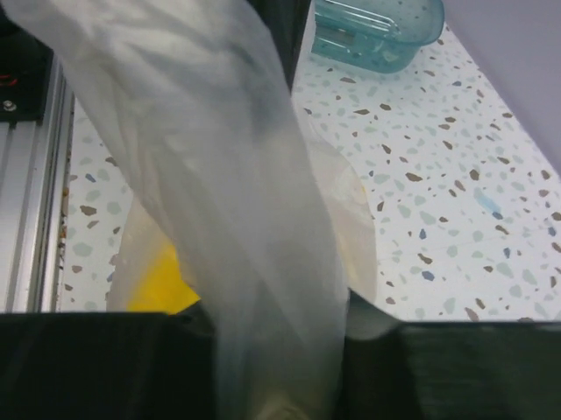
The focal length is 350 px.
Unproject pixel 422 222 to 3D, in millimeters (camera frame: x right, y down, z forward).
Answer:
(181, 10, 459)

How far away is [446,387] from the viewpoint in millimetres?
31

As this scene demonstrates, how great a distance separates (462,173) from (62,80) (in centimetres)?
59.9

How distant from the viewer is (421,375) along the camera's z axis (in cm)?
3.6

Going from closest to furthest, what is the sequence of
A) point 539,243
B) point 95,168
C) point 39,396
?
point 39,396 < point 95,168 < point 539,243

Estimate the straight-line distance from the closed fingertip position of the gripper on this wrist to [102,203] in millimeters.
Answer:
338

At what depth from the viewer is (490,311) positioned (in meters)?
0.409

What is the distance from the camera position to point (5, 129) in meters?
0.432

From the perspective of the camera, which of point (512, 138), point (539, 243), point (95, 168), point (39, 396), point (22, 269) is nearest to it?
point (39, 396)

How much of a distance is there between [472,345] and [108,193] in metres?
0.448

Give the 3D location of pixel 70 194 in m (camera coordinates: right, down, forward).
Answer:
(-0.257, -0.025, 0.405)

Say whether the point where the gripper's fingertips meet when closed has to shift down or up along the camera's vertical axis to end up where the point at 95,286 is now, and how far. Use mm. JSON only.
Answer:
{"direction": "down", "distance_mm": 57}

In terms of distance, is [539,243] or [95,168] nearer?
[95,168]

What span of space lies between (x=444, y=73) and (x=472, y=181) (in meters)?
0.248

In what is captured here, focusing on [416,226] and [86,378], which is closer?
[86,378]

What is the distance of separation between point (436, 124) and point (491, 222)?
18.3 centimetres

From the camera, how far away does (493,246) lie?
1.498 feet

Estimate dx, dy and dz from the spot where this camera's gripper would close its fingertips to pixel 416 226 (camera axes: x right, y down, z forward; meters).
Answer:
(0.172, -0.004, 0.306)

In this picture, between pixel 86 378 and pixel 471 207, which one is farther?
pixel 471 207

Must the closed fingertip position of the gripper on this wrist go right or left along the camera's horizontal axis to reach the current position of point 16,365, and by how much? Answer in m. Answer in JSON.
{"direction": "left", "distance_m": 0.023}

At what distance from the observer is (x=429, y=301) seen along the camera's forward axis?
0.405 metres

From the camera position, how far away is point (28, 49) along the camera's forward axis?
1.481 ft

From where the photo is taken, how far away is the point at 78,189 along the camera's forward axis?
1.344 feet

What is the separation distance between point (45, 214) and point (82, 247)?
6.2cm

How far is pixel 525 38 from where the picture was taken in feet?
1.910

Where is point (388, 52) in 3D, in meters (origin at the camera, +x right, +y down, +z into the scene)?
(0.168, -0.271, 0.567)

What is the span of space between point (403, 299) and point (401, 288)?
0.014 meters
